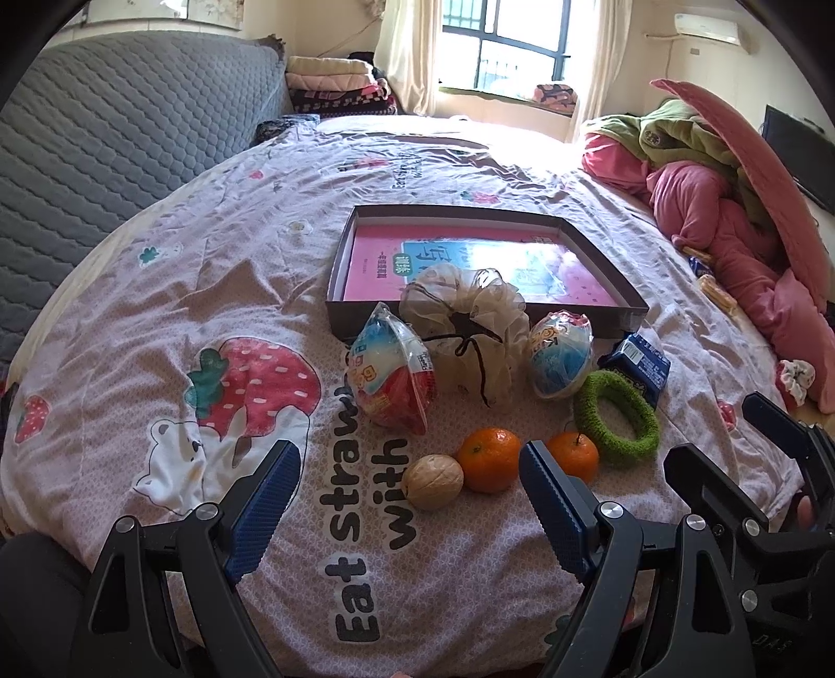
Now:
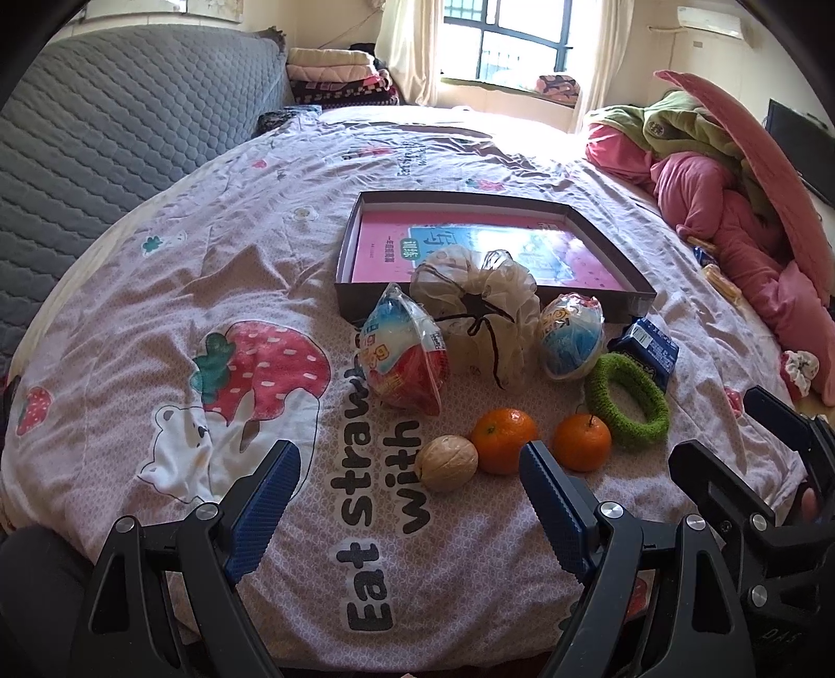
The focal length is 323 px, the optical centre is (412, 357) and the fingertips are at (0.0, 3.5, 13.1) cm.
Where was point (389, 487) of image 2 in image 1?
[377, 504]
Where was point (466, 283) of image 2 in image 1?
[455, 302]
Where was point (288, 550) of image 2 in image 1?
[279, 563]
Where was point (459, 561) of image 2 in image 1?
[444, 577]
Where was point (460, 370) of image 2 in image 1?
[448, 388]
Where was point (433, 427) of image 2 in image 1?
[421, 445]
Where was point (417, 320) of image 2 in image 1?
[404, 341]
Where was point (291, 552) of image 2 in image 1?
[282, 565]
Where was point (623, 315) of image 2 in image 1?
[615, 330]
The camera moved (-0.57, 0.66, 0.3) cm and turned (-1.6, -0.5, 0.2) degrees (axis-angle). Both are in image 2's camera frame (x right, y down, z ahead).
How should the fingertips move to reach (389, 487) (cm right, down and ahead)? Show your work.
In image 1: (377, 504)
Lens distortion: small
Without the rotation = (377, 504) rotated by (1.6, 0.5, -0.2) degrees = (381, 493)
Shift in x = 381 - 389 = -8 px, too small to triangulate
Estimated depth ≈ 16.9 cm
Right of the camera ≈ -1.3 cm
Down from the camera ≈ 7.2 cm
From the fingertips = (right, down, depth) - fingertips = (-1.3, 7.2, 16.9) - (0.0, 3.5, 13.1) = (-1.3, 3.7, 3.8) cm
Between the fingers? no
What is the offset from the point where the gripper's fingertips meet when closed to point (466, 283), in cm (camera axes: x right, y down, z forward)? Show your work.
In image 1: (455, 302)
Lens distortion: too large to triangulate
Estimated depth ≈ 20.5 cm
Right of the camera ≈ 3.6 cm
Down from the camera ≈ -4.9 cm
From the fingertips = (right, down, depth) - fingertips = (3.6, -4.9, 20.5) - (0.0, 3.5, 13.1) = (3.6, -8.4, 7.4) cm
Between the fingers? no
